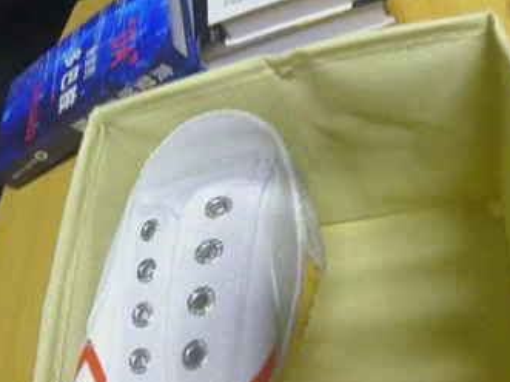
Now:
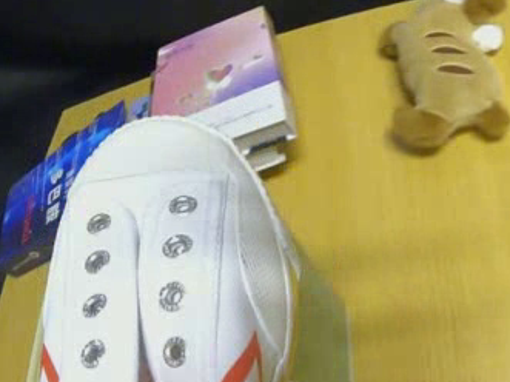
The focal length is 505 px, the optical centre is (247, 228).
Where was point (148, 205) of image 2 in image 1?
moved
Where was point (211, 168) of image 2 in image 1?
moved
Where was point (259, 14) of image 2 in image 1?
out of view
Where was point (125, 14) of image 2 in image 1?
out of view
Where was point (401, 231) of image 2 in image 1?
out of view
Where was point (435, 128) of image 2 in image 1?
out of view
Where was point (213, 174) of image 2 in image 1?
moved
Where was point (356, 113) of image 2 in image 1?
out of view
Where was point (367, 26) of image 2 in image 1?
out of view
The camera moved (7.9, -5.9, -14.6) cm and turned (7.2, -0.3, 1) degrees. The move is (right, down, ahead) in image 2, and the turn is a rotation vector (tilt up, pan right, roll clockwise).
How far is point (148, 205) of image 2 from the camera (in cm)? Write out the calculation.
Match in image 1: it moved, so can't triangulate
Depth by eye ≈ 16.2 cm
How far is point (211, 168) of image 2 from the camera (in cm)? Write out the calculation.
Match in image 1: it moved, so can't triangulate
Depth by eye ≈ 16.8 cm
